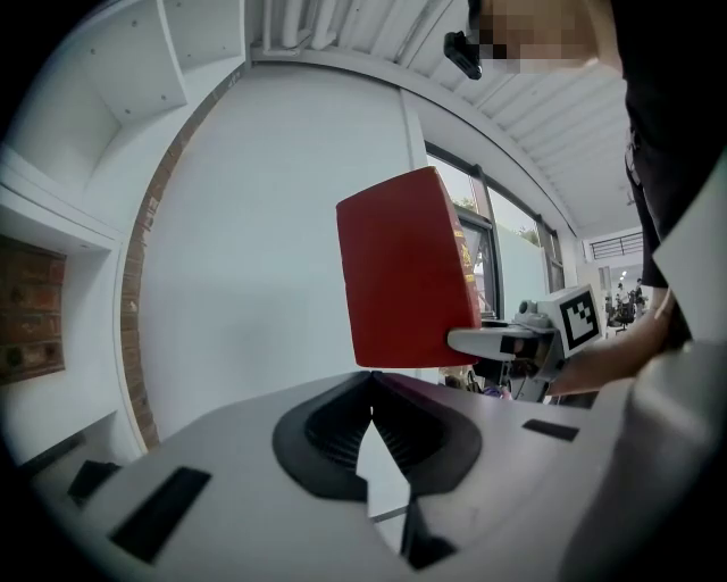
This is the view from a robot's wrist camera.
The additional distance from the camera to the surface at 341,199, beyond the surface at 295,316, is 8.1 centimeters.
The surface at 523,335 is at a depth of 14.2 centimeters.
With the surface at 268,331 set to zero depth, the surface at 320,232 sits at 7.8 centimeters.
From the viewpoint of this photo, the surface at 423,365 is 19.5 centimeters away.
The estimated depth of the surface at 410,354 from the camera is 20.2 centimeters.
